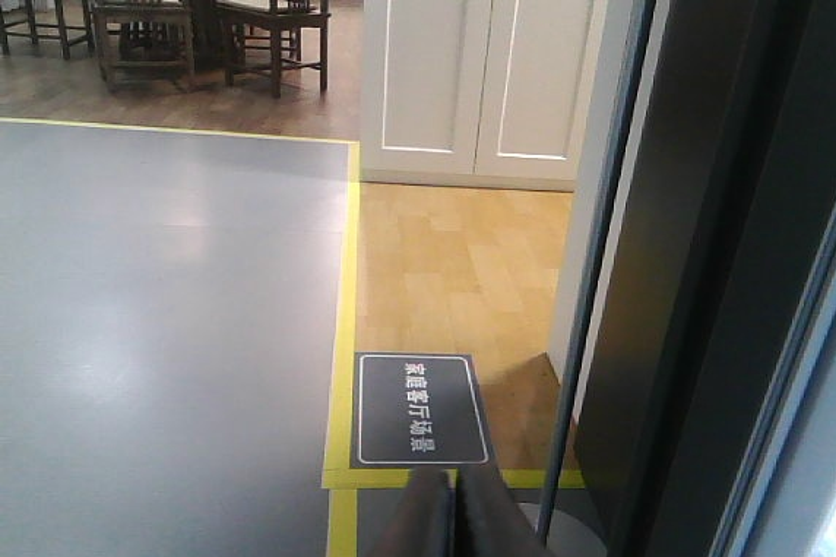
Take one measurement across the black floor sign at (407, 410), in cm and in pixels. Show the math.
Actual size ≈ 30.4 cm
Edges: (354, 410), (481, 410)
Apparent size = 481 − 354 = 127 px
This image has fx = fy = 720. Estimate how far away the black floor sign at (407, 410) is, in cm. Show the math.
Distance = focal length × actual size ÷ apparent size = 720 × 30.4 ÷ 127 = 172.3 cm
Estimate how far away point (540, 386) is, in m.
1.846
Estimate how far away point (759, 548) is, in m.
0.425
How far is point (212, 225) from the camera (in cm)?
261.4
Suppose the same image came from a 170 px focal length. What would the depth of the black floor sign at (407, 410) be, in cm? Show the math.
Distance = focal length × actual size ÷ apparent size = 170 × 30.4 ÷ 127 = 40.7 cm
